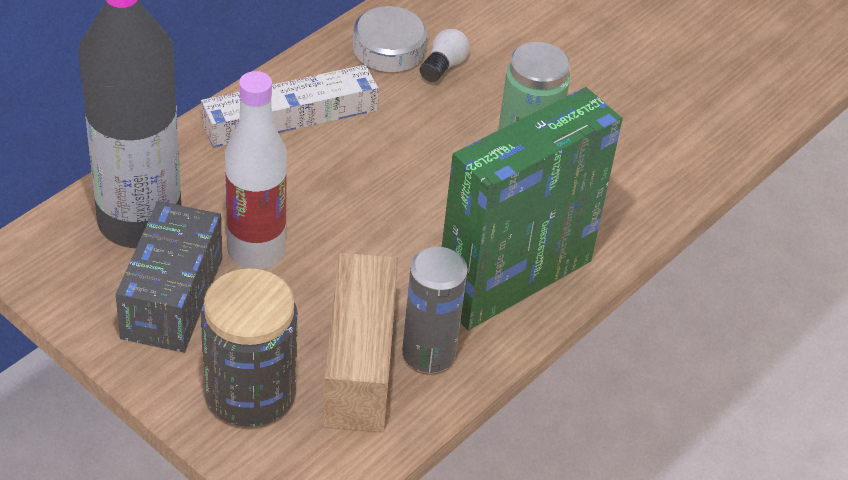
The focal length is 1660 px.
I want the one farther from the camera, the can located at x=389, y=39 or the jar located at x=249, y=347.
=> The can is the farther one.
I want the one farther from the camera, the box located at x=530, y=201 or the spot at pixel x=415, y=88.
=> The spot at pixel x=415, y=88 is the farther one.
I want the one farther from the camera, the spot at pixel x=61, y=38 or the spot at pixel x=211, y=381.
=> The spot at pixel x=61, y=38 is the farther one.
